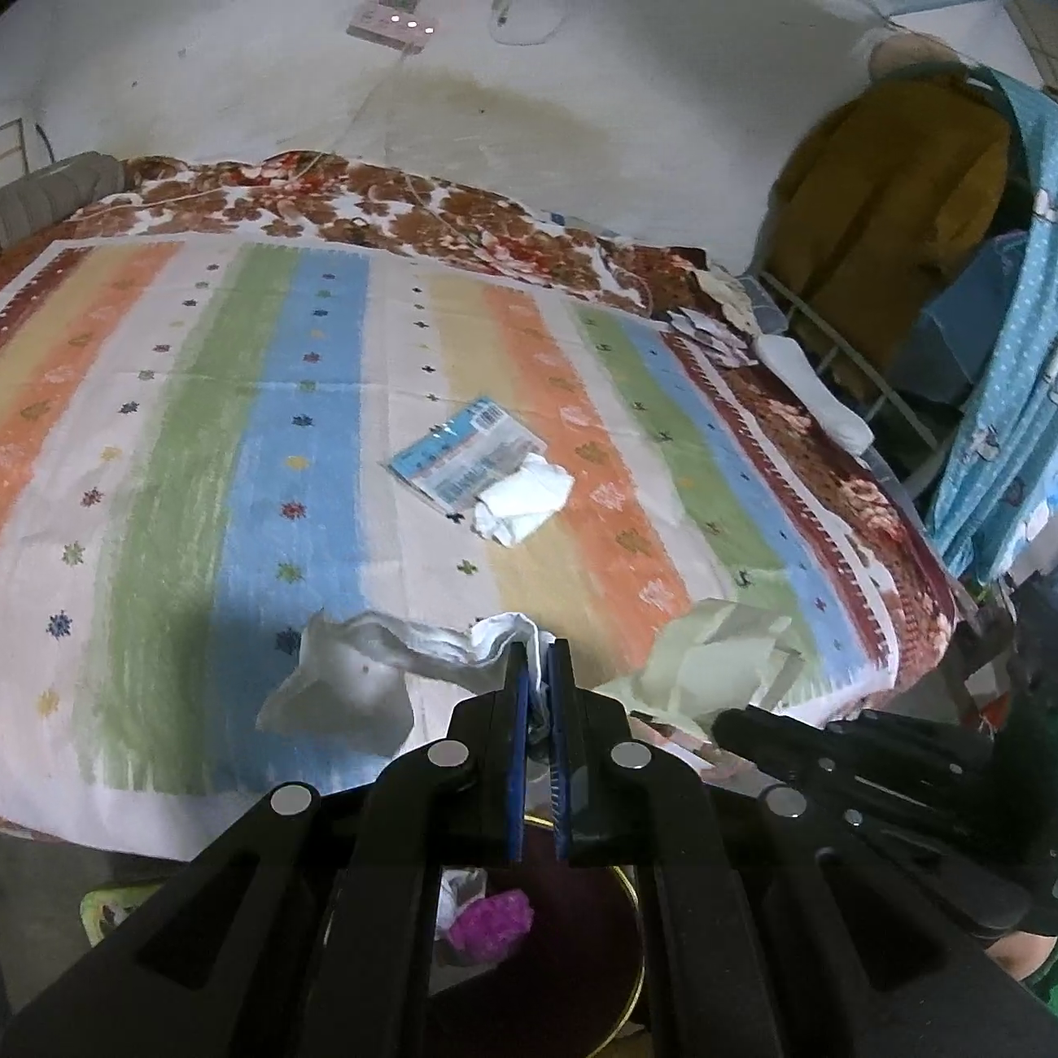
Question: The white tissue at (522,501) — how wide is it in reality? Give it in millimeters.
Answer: 56

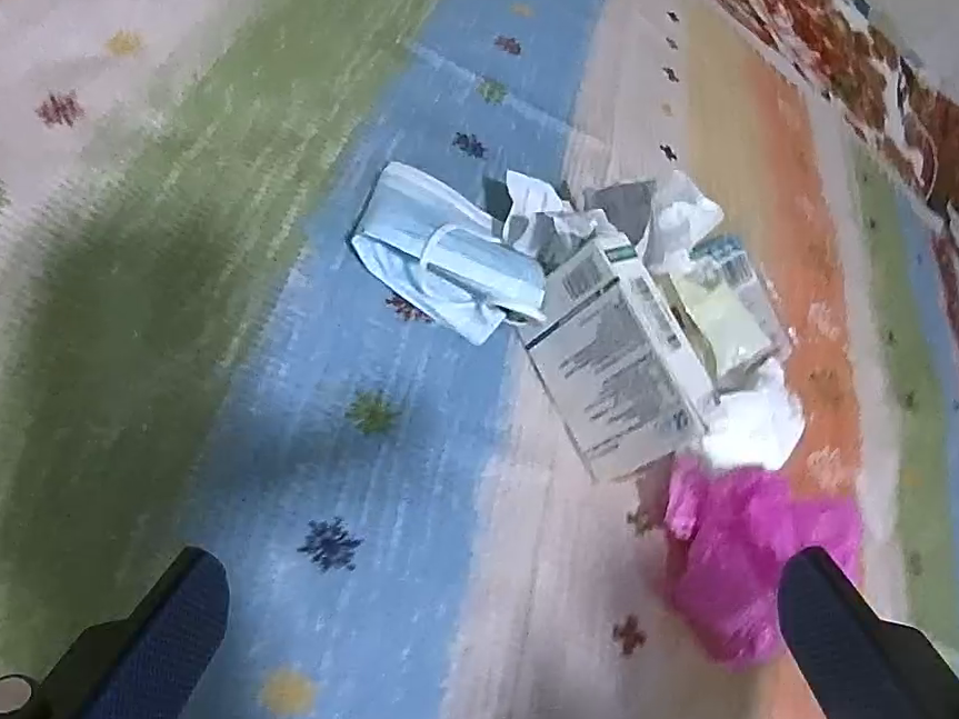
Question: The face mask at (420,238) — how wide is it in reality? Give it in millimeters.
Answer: 92

